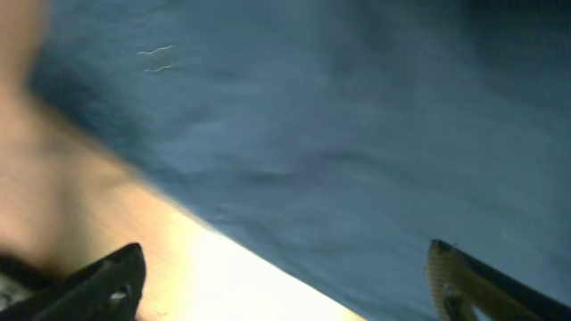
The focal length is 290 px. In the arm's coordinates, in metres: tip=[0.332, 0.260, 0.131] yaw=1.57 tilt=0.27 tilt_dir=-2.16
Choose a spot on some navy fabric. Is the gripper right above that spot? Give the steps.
Navy fabric: at (348, 124)
Spot straight below the gripper: (324, 154)
Offset right in the picture ≈ 0.016 m
Offset up in the picture ≈ 0.025 m
Picture right, in the arm's axes = (cos(yaw), sin(yaw)) = (cos(1.57), sin(1.57)) = (0.001, 1.000)
Picture up, in the arm's axes = (-sin(yaw), cos(yaw)) = (-1.000, 0.001)
Move = offset right × picture right + offset up × picture up = 0.016 × (0.001, 1.000) + 0.025 × (-1.000, 0.001) = (-0.025, 0.016) m
Goal = tip + move = (0.332, 0.260) + (-0.025, 0.016) = (0.307, 0.276) m
Distance to move = √((-0.025)² + 0.016²) = 0.030 m
Lined up (within 0.02 m)? 0.030 ≥ 0.02, so no
